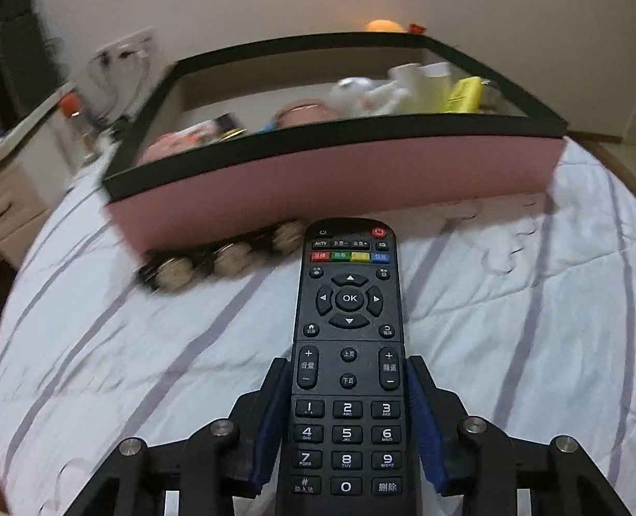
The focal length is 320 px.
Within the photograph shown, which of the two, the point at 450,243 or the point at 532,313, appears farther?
the point at 450,243

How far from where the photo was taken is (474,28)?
3.557ft

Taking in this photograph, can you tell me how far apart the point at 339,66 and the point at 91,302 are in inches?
12.83

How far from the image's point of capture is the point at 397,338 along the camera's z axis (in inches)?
4.53

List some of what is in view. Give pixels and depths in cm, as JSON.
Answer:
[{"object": "pink box", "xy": [336, 188], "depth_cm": 16.6}]

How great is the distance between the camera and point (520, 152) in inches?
6.39

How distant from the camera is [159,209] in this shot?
151 mm

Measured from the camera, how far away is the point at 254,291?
0.148 meters

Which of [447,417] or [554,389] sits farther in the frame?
[554,389]

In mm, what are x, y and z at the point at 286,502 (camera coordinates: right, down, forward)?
(-12, 76, 78)

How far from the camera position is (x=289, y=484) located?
8.2 cm

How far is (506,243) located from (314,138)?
0.118 m

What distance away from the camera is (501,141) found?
0.512 ft

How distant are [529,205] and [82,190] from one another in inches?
14.32

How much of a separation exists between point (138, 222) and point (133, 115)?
4.071ft

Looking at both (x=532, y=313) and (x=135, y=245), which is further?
(x=135, y=245)

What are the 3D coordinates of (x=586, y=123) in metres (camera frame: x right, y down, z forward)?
(2.000, -1.103, 1.626)

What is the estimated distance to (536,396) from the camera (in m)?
0.101
